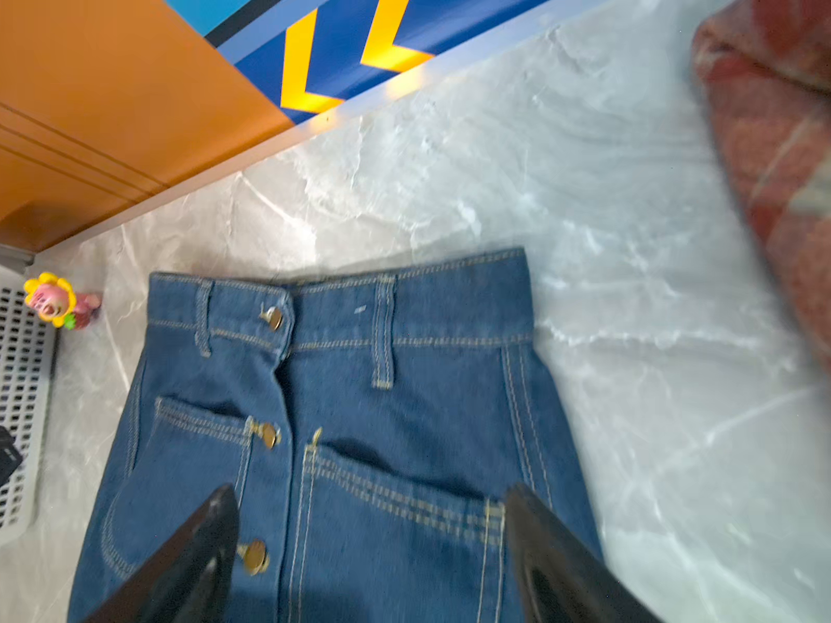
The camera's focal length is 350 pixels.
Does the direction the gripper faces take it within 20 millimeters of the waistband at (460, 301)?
No
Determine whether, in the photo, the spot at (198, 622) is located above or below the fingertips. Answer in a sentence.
In the photo, the spot at (198, 622) is below the fingertips.
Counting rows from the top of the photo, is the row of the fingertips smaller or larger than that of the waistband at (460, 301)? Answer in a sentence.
The row number is larger for the fingertips.
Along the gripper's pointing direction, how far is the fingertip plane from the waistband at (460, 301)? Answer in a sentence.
Projected onto the approach axis, the distance from the fingertips to the waistband at (460, 301) comes to 10.1 centimeters.
